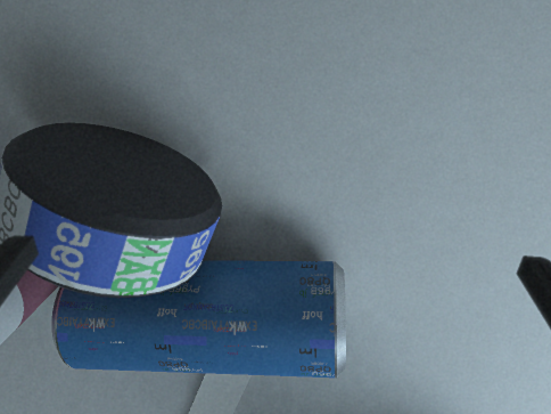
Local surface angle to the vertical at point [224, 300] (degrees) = 40
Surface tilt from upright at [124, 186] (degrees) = 0
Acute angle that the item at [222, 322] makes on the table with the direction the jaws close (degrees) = 5
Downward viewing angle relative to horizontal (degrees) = 67
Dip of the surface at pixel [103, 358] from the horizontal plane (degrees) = 14
